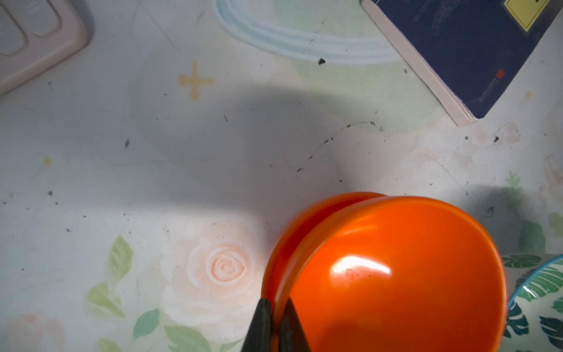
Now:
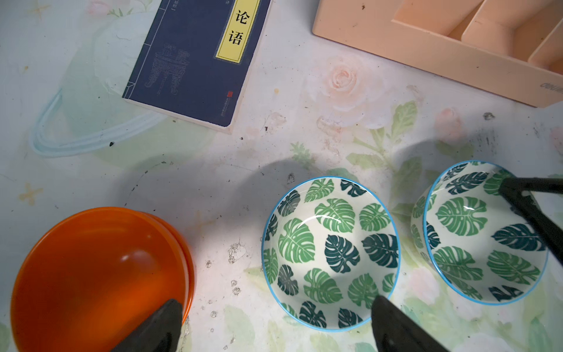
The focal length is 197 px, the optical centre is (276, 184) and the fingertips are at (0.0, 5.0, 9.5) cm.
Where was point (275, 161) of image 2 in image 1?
[485, 184]
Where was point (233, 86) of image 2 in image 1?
[508, 65]
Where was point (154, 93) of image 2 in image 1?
[410, 15]
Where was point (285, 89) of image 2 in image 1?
[538, 99]
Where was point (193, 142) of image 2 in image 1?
[415, 113]
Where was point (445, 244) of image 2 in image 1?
out of view
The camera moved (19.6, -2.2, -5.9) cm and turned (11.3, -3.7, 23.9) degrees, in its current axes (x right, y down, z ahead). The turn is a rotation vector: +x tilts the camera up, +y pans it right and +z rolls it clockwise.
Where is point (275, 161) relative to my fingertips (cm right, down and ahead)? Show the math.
Same point in image 1: (485, 184)
Lens distortion: small
With the camera's turn undone = (485, 184) rotated by (-11.3, 3.7, -23.9) degrees = (497, 131)
Parallax in x = 497 - 275 = 222 px
Pixels from centre = 497 - 276 = 221 px
Depth = (focal length · move right - pixels from centre · move ahead) / parallax = (197 · 19.6 - 221 · (-5.9)) / 222 = (3861.2 - (-1303.9)) / 222 = 5165.1 / 222 = 23.3 cm
Right of the camera ≈ -0.1 cm
Down from the camera ≈ -2.5 cm
From the fingertips = (right, down, depth) - fingertips = (-0.1, -2.5, 23.3) - (0.0, 5.0, 9.5) = (-0.1, -7.5, 13.8) cm
Would the fingertips close on that exact spot? no
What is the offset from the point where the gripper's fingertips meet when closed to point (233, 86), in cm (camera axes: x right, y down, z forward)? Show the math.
Same point in image 1: (508, 65)
Lens distortion: small
With the camera's turn undone = (508, 65) rotated by (-11.3, 3.7, -23.9) degrees = (448, 29)
Parallax in x = 448 - 233 = 215 px
Pixels from centre = 448 - 276 = 172 px
Depth = (focal length · move right - pixels from centre · move ahead) / parallax = (197 · 19.6 - 172 · (-5.9)) / 215 = (3861.2 - (-1014.8)) / 215 = 4876 / 215 = 22.7 cm
Right of the camera ≈ -4.9 cm
Down from the camera ≈ -10.6 cm
From the fingertips = (right, down, depth) - fingertips = (-4.9, -10.6, 22.7) - (0.0, 5.0, 9.5) = (-4.9, -15.6, 13.2) cm
Would the fingertips close on that exact spot? no
